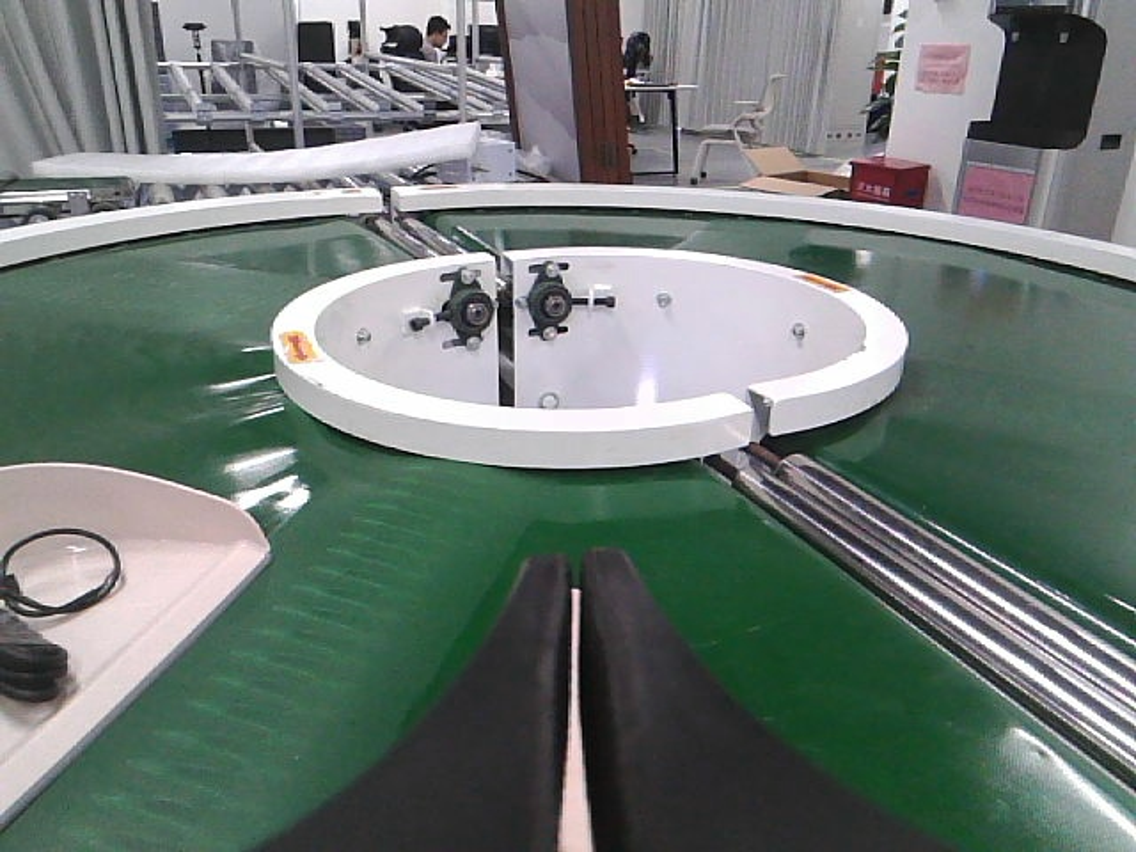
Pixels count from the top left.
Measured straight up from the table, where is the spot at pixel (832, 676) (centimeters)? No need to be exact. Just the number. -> 0
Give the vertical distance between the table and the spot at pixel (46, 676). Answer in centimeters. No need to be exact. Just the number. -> 2
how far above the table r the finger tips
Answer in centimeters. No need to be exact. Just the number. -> 23
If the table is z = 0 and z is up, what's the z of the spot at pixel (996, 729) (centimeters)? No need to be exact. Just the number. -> 0
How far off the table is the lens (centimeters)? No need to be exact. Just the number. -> 31
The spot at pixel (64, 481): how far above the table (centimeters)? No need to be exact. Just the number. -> 5
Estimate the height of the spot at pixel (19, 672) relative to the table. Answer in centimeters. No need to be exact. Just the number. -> 2
